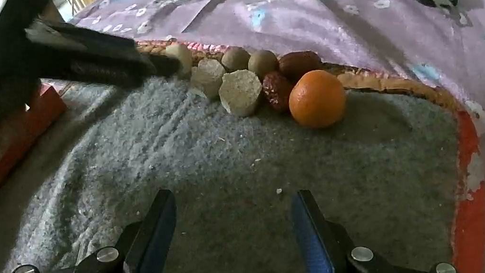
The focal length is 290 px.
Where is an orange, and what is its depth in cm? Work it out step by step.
Pixel: (317, 96)
Edge pixels: (317, 70), (317, 128)
Size in pixels = 128 - 70 = 58 px
Actual size ≈ 3.4 cm
Depth = focal length × actual size / size in pixels = 290 × 3.4 / 58 = 17.0 cm
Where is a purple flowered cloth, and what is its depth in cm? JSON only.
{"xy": [399, 35], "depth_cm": 21.9}
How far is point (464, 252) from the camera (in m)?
0.095
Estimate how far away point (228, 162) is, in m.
0.180
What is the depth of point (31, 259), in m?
0.163
